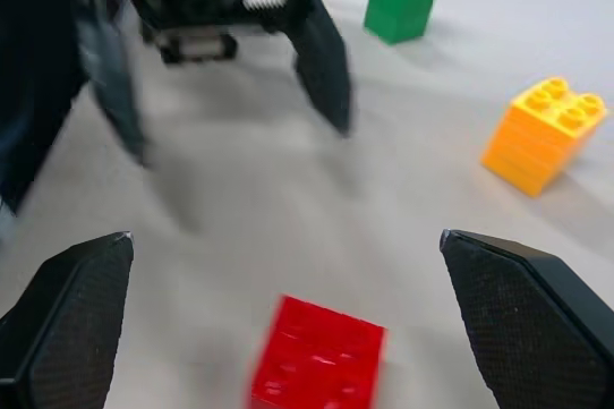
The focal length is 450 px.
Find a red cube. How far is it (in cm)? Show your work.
Location: (318, 380)
Edges: (257, 365), (373, 404)
Span in pixels = √((373 - 257)² + (404 - 365)²) = 122 px
Physical span ≈ 3.0 cm
Depth = focal length × physical span / span in pixels = 450 × 3.0 / 122 = 11.1 cm
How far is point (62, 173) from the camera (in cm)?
20.1
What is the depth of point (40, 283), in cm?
7.0
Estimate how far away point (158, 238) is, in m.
0.177
